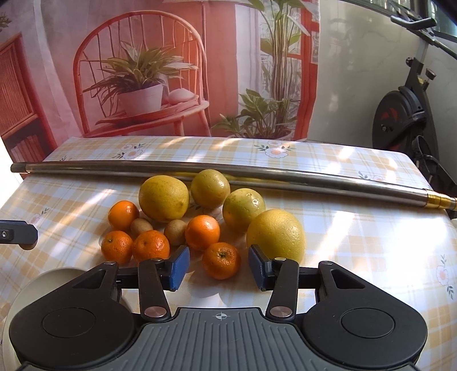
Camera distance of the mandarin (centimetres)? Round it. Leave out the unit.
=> 19
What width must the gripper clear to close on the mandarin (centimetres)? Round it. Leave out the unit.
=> 4
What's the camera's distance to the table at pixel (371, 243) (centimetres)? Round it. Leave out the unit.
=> 21
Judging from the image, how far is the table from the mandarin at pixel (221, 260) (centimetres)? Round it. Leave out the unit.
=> 18
